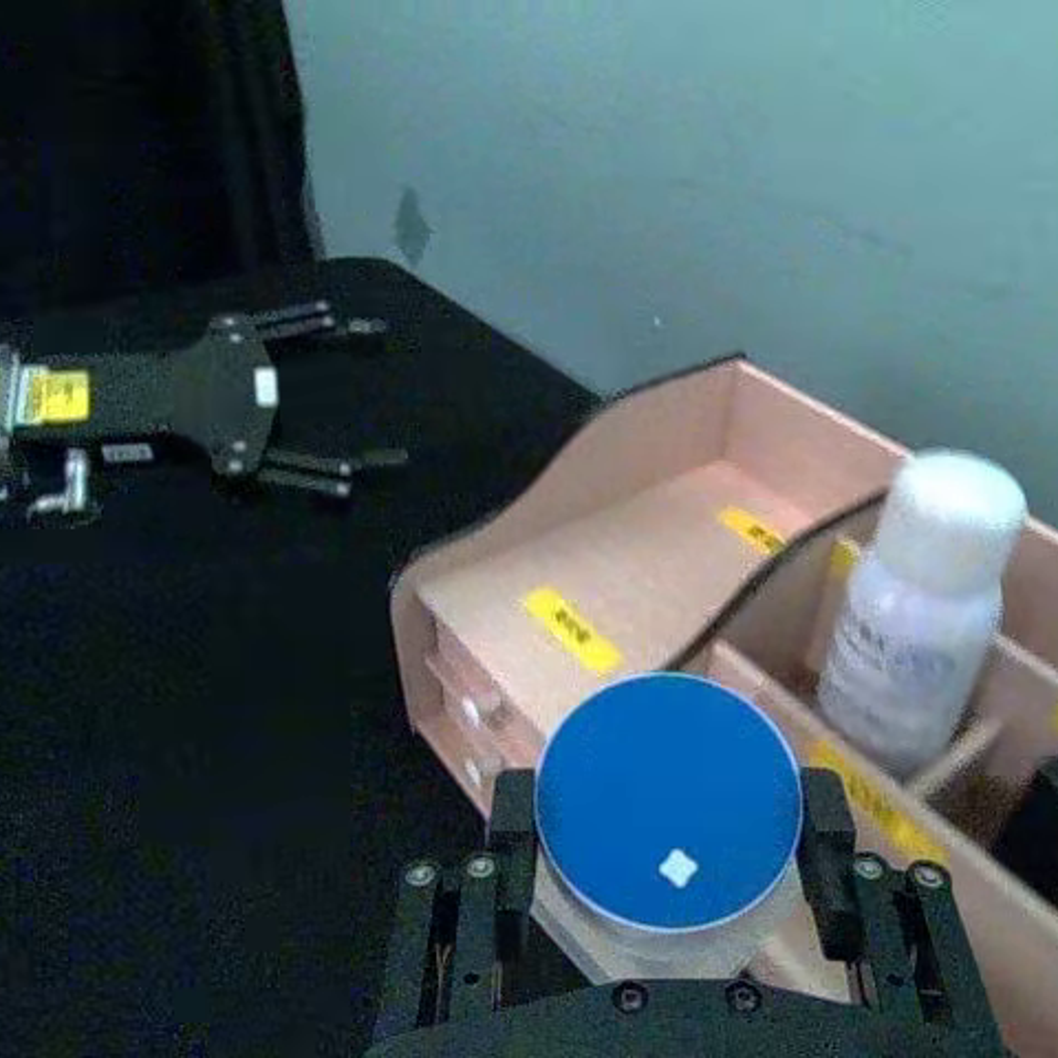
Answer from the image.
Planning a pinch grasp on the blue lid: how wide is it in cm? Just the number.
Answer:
5
